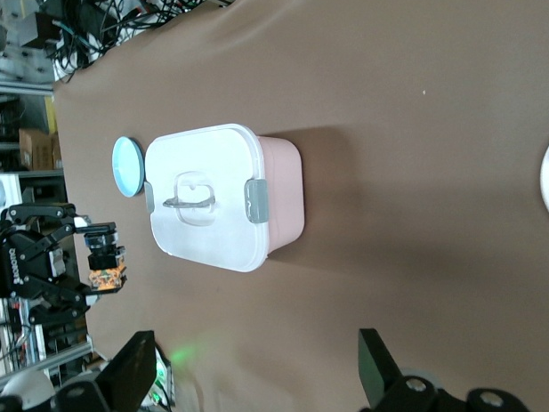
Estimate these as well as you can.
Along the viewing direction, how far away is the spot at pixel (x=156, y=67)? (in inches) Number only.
36.2
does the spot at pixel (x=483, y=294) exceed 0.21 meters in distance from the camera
Yes
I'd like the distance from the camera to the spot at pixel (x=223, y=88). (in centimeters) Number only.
75.3
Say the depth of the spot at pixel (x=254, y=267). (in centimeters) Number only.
54.4
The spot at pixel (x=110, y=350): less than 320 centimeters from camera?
Yes
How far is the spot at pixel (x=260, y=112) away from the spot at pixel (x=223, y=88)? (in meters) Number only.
0.124
